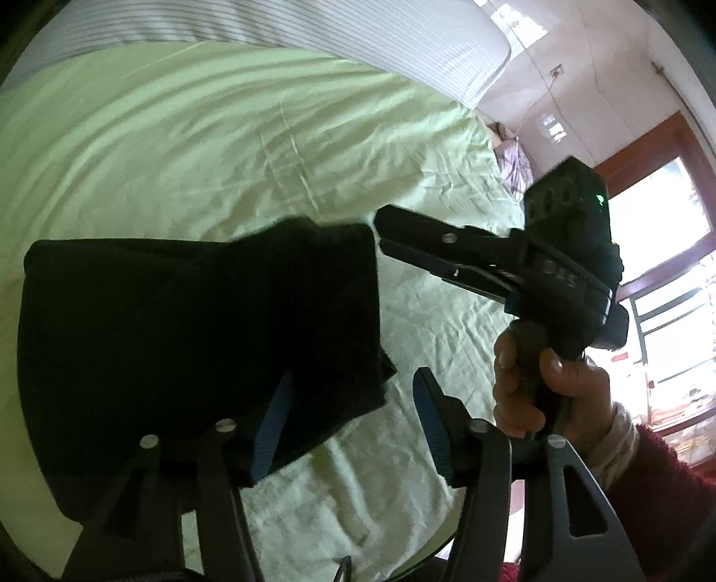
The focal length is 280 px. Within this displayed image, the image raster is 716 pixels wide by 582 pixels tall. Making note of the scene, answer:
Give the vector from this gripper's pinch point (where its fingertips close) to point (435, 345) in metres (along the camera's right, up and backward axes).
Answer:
(0.088, -0.012, -0.150)

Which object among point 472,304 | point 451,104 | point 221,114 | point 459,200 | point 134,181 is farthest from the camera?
point 451,104

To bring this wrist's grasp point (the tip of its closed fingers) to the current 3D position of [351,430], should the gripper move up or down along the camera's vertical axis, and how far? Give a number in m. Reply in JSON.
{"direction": "down", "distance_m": 0.074}

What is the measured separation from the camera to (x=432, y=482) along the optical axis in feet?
0.74

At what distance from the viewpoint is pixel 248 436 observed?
7.3cm

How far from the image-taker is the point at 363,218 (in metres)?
0.28

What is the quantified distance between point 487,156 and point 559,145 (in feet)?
4.43

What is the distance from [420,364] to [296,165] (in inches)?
9.60

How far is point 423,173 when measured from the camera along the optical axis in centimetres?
37.1

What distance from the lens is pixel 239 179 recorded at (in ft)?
0.75

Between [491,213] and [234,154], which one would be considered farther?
[491,213]

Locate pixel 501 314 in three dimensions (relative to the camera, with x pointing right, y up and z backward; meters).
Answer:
(0.217, -0.020, -0.362)

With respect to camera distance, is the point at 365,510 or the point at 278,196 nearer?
the point at 365,510

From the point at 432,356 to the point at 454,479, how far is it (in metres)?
0.22

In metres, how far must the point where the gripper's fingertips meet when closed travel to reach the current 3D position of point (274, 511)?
0.14

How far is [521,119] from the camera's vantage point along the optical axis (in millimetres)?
1156

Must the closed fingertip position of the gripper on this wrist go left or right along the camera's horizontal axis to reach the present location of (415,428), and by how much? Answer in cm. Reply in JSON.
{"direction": "right", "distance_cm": 6.0}

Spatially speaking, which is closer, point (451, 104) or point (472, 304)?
point (472, 304)

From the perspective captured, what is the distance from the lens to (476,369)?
0.29m

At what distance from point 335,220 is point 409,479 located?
26.2 centimetres

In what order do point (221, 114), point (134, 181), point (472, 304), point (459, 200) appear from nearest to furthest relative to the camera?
1. point (134, 181)
2. point (221, 114)
3. point (472, 304)
4. point (459, 200)

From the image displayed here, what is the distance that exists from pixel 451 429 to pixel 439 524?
24.8 cm

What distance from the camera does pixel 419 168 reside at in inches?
14.57

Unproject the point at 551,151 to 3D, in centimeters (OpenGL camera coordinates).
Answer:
(132.8, 99.1, -128.0)

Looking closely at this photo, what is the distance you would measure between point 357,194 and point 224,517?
0.30m

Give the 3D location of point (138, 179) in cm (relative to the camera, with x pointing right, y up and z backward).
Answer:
(-18.8, 10.7, -17.1)

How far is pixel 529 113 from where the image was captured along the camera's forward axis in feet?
3.63
